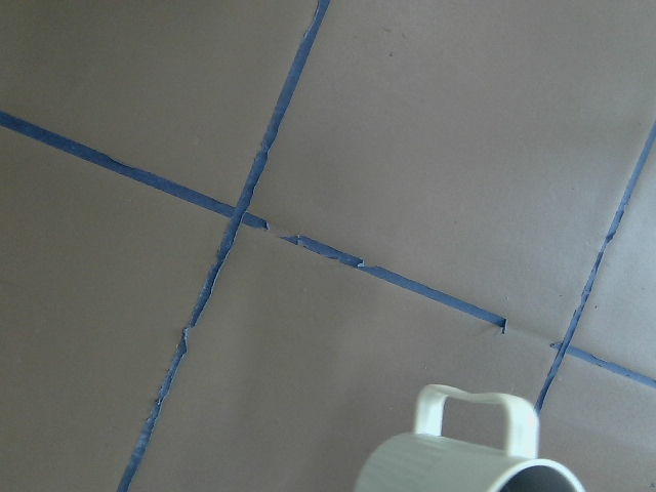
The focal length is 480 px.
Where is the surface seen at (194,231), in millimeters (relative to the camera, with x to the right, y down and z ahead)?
(-111, -15, 395)

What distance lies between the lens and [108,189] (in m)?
0.371

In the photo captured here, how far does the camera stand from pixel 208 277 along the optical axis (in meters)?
0.404

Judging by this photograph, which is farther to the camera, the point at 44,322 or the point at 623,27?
the point at 623,27

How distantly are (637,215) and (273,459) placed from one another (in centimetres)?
48.2

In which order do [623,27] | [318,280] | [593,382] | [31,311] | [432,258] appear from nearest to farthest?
[31,311] < [318,280] < [432,258] < [623,27] < [593,382]

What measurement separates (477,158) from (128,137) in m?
0.319

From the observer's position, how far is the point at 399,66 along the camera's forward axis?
1.423 ft

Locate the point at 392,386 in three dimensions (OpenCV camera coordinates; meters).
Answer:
(0.063, 0.138, 0.475)

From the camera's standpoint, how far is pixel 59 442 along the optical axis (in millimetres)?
383

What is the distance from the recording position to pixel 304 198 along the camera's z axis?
0.422 m

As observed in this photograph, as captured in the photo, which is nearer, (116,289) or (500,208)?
(116,289)

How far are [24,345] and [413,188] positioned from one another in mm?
354

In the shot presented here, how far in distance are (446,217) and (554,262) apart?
14.6 centimetres

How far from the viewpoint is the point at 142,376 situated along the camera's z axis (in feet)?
1.304

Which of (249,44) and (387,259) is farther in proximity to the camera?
(387,259)

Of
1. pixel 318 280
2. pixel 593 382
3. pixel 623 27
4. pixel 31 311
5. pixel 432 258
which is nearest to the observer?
pixel 31 311

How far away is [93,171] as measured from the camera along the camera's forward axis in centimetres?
36.7

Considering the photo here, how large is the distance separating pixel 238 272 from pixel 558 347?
37.0 centimetres

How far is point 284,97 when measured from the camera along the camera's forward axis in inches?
15.94

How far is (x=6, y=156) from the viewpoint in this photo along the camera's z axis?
0.347 metres

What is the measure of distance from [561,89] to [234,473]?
1.629ft

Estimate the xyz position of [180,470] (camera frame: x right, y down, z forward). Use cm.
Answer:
(-13.0, 19.5, 41.8)
